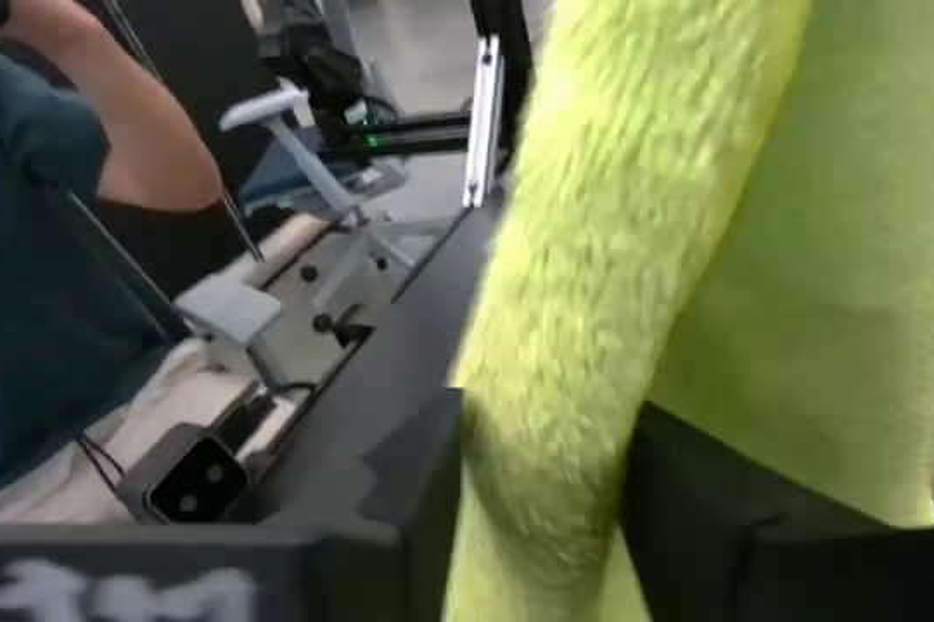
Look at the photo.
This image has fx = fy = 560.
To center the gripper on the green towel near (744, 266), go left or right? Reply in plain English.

From the hand's current position, the green towel near (744, 266) is to the right.

